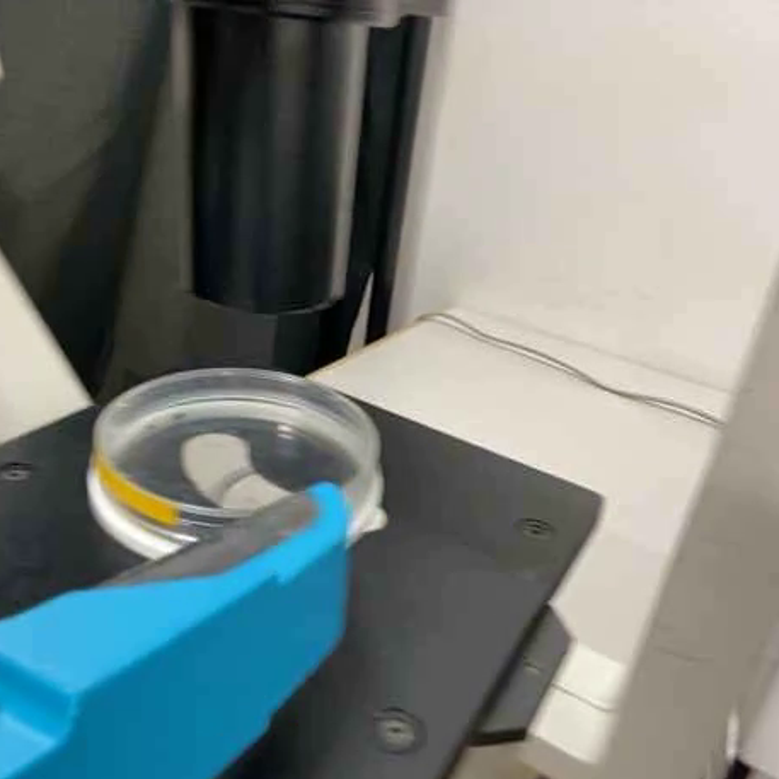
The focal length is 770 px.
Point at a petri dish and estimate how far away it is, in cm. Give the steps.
Location: (201, 447)
Endpoints: (89, 471), (378, 447)
Apparent span = √((378 − 89)² + (471 − 447)²) = 290 px
Real span ≈ 9.4 cm
Depth = focal length × real span ÷ apparent span = 770 × 9.4 ÷ 290 = 25.0 cm
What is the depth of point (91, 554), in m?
0.224
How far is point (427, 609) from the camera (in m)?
0.228
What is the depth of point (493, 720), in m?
0.206
